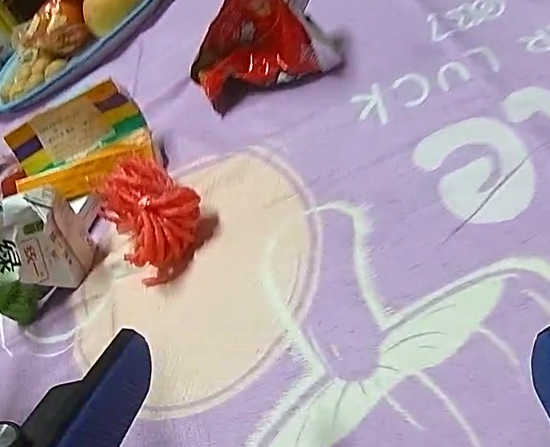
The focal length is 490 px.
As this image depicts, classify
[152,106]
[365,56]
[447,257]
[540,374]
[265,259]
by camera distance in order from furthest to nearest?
[152,106]
[365,56]
[265,259]
[447,257]
[540,374]

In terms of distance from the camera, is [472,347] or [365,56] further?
[365,56]

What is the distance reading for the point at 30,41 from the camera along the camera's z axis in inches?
20.47

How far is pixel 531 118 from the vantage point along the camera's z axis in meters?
0.214

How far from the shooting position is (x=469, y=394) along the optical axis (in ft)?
0.524

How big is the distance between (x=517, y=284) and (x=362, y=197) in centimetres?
8.7

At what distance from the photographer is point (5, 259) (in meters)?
0.255

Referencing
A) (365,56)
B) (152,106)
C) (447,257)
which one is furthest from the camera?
(152,106)

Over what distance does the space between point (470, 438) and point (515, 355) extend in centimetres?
3.5

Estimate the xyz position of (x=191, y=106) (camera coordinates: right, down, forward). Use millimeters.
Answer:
(-62, -84, 350)

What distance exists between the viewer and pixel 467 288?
0.183 m

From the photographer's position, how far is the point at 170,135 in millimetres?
339

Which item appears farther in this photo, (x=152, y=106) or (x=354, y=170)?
(x=152, y=106)

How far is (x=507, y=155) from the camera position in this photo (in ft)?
0.686

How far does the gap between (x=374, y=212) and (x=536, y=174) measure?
7.8 cm

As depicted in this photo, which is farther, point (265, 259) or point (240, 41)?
point (240, 41)

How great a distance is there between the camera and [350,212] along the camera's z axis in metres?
0.232

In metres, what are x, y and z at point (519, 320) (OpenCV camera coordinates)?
(0.091, 0.037, 0.166)

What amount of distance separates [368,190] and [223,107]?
14.1 centimetres

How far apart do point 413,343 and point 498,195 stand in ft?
0.249

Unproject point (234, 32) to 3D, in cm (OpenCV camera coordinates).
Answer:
(-2.9, -12.4, 30.5)

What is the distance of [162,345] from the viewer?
236mm

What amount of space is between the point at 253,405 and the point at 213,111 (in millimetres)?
208
